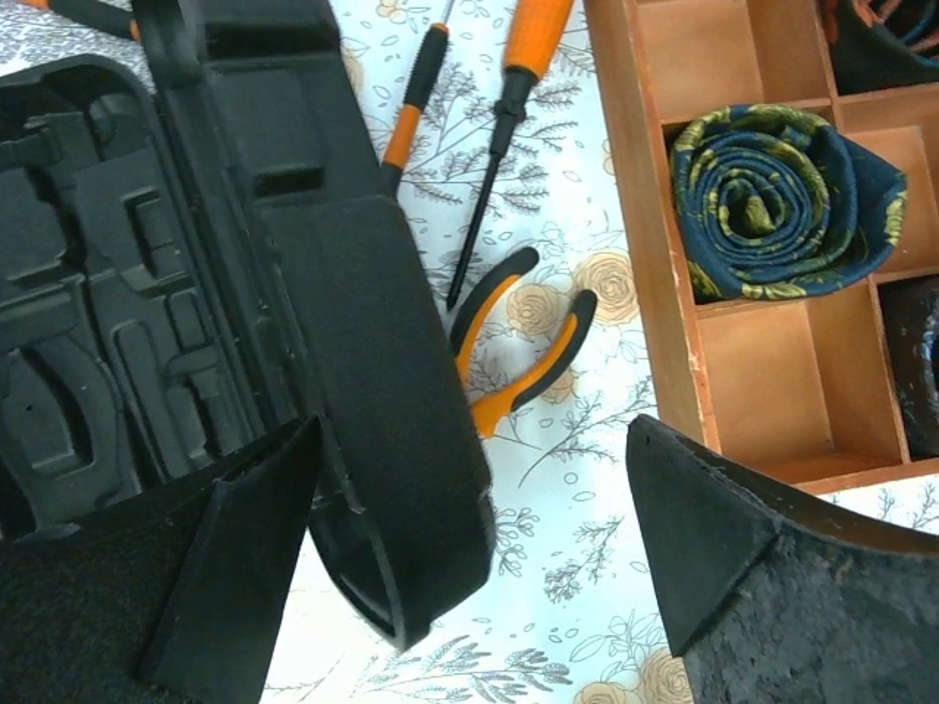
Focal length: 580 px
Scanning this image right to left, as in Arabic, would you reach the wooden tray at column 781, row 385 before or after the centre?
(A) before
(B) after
(A) before
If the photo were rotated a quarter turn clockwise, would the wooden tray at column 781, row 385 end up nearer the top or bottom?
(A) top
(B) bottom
(B) bottom
